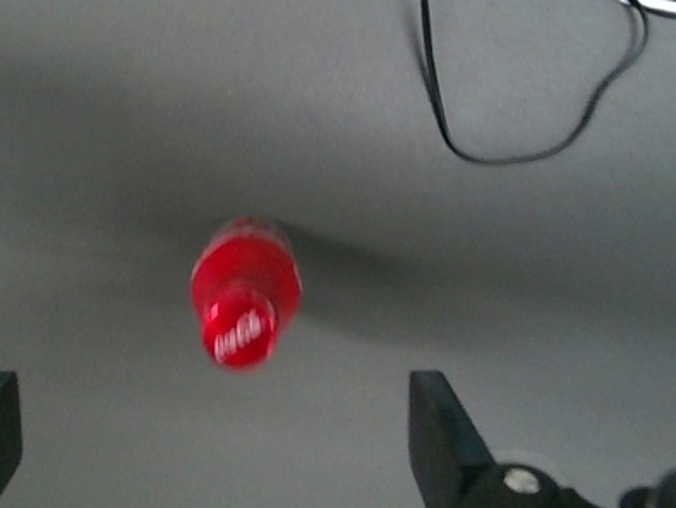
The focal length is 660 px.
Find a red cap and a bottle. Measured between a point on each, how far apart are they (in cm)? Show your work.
Red cap: at (237, 320), depth ≈ 23.2 cm
Bottle: at (246, 284), depth ≈ 24.6 cm
Gap in the image plane ≈ 1.0 cm
Depth gap = 24.6 - 23.2 = 1.4 cm
Straight-line distance = sqrt(gap in the image plane^2 + depth gap^2) = sqrt(1.0^2 + 1.4^2) = 1.7 cm
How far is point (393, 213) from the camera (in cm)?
41.3
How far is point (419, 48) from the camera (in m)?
0.414
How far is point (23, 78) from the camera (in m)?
0.420
